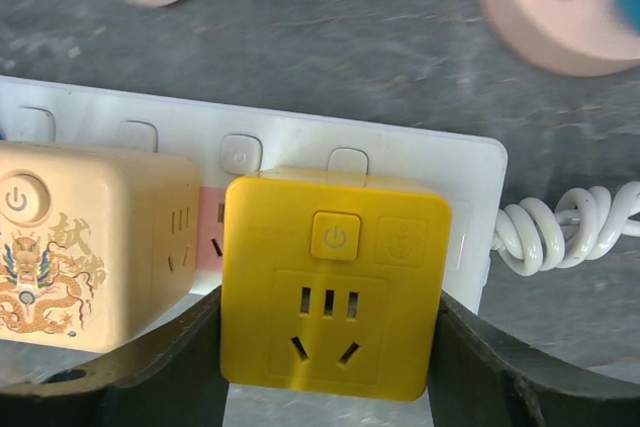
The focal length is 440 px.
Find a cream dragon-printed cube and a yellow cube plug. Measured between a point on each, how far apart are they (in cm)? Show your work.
Cream dragon-printed cube: at (49, 252), depth ≈ 11.8 cm
Yellow cube plug: at (331, 272), depth ≈ 11.5 cm
Difference in the image plane ≈ 7.7 cm
Depth difference = 11.8 - 11.5 = 0.3 cm
Straight-line distance = sqrt(difference in the image plane^2 + depth difference^2) = sqrt(7.7^2 + 0.3^2) = 7.7 cm
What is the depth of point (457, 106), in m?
0.192
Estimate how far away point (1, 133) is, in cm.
16.0
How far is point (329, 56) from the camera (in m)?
0.191
